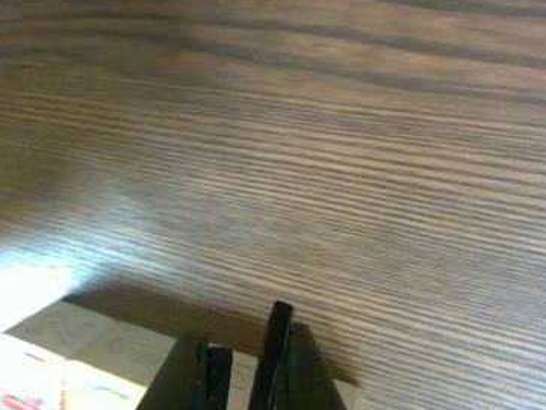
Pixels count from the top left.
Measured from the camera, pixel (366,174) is 147 mm away.
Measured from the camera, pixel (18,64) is 172 mm away.
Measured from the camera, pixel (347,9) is 138 mm away.
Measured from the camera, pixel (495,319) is 147 mm away.
